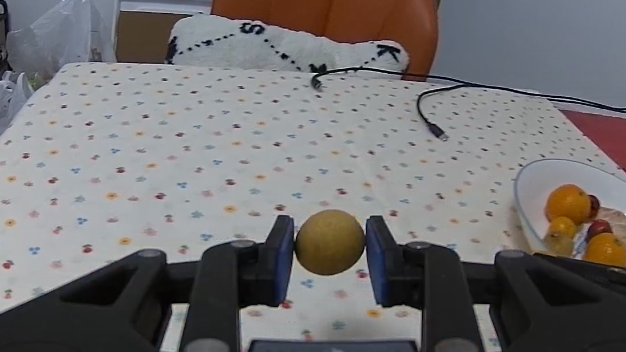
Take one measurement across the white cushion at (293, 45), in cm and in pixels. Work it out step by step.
Actual size ≈ 47.8 cm
Opposite edges: (169, 38), (407, 53)
Size in the image = √((407 − 169)² + (53 − 38)²) = 238 px
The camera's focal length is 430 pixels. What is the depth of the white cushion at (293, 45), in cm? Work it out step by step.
Depth = focal length × actual size / size in the image = 430 × 47.8 / 238 = 86.4 cm
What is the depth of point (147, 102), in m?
0.406
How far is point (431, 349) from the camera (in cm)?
6.1
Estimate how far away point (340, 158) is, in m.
0.388
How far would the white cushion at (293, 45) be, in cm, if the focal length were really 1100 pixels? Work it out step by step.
Depth = focal length × actual size / size in the image = 1100 × 47.8 / 238 = 220.9 cm
